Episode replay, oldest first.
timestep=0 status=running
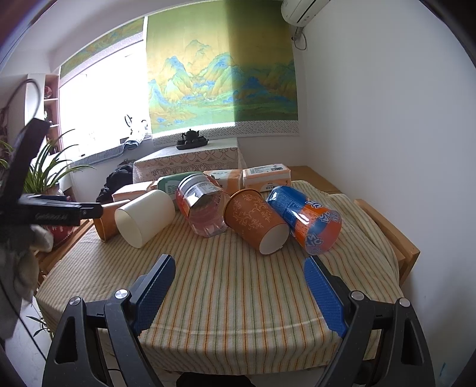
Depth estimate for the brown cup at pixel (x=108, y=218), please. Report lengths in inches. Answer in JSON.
{"result_in": 10.9}
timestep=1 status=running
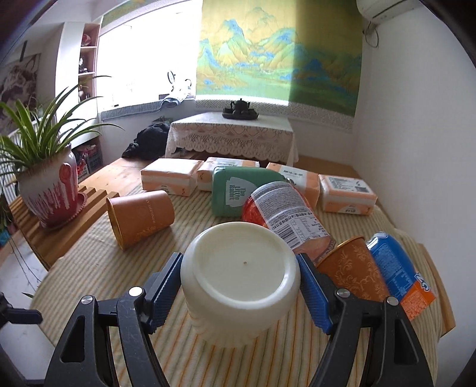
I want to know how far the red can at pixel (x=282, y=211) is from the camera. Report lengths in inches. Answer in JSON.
{"result_in": 7.2}
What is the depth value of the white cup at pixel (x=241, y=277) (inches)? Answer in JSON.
{"result_in": 3.5}
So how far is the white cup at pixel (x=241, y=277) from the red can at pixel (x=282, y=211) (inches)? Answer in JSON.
{"result_in": 4.3}
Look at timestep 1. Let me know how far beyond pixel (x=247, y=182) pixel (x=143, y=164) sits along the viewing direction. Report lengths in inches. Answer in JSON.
{"result_in": 38.0}
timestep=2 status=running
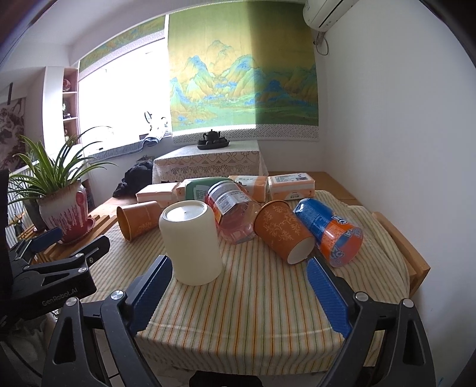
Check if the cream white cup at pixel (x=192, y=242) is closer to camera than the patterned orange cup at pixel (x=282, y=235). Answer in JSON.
{"result": true}
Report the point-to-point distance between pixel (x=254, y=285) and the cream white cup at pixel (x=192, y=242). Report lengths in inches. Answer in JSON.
{"result_in": 3.9}
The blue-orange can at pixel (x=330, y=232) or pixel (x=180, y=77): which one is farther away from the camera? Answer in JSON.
{"result": "pixel (x=180, y=77)"}
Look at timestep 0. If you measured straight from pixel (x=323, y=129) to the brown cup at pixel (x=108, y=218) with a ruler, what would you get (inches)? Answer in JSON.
{"result_in": 61.5}
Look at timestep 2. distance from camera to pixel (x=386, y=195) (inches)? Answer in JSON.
{"result_in": 31.1}
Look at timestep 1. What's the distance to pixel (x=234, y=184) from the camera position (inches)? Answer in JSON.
{"result_in": 9.8}
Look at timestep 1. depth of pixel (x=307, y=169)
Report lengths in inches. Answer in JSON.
{"result_in": 51.9}
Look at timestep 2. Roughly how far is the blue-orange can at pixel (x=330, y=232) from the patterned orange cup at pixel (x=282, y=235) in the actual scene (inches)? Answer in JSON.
{"result_in": 2.6}
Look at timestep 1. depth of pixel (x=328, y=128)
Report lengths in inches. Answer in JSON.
{"result_in": 55.4}
